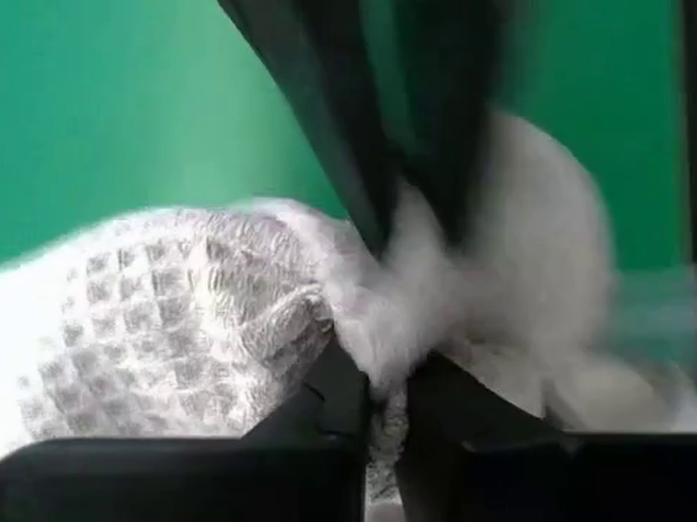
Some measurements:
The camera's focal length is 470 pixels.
- Checking: how far is pixel column 164, row 31 from my camera right now? Tell me briefly.
- About 29.7cm from the camera.
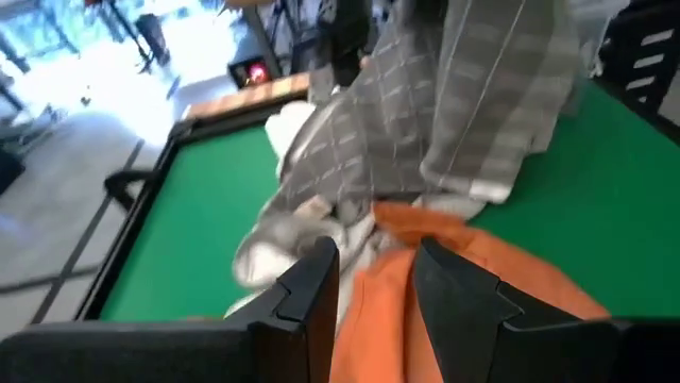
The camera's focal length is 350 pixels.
- Checking: how far is pixel column 430, row 366 from my camera right now? Tell me briefly.
- About 25.7cm from the camera.
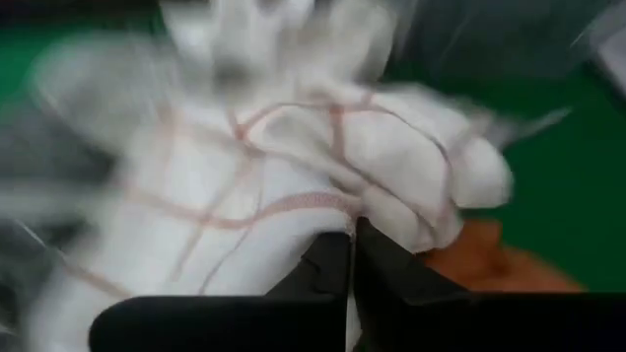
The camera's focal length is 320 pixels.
- Checking: how far is pixel column 15, row 211 from my camera right now? Tell me briefly.
- About 23.0cm from the camera.
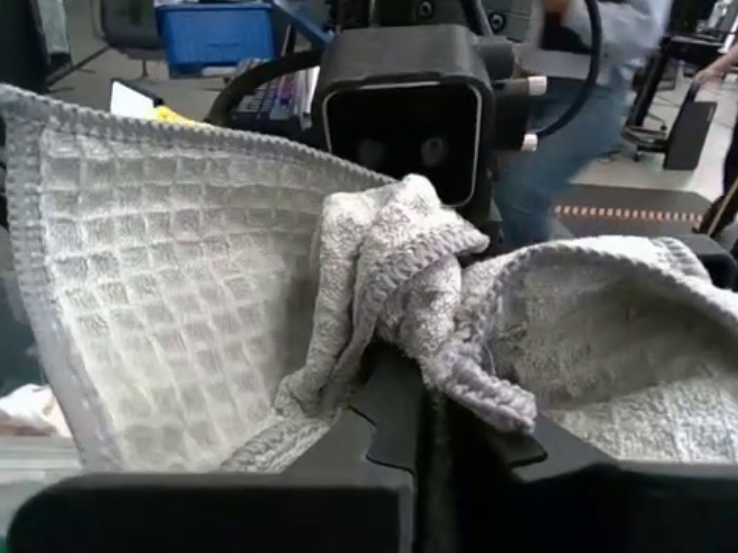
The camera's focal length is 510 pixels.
- Checking: how far is pixel column 646, row 179 from my camera right now? Tell me briefly.
- About 366.6cm from the camera.
